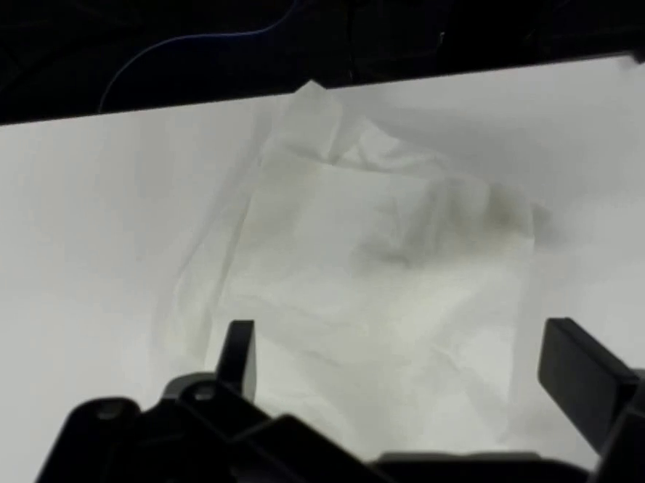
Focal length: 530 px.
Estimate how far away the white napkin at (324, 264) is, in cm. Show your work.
True span ≈ 13.0 cm
Edge pixels: (224, 210), (510, 366)
Apparent span = √((510 - 224)² + (366 - 210)²) = 326 px
Depth = focal length × true span / apparent span = 530 × 13.0 / 326 = 21.1 cm
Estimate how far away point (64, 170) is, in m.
0.232
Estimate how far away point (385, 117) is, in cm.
21.6
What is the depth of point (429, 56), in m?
1.036
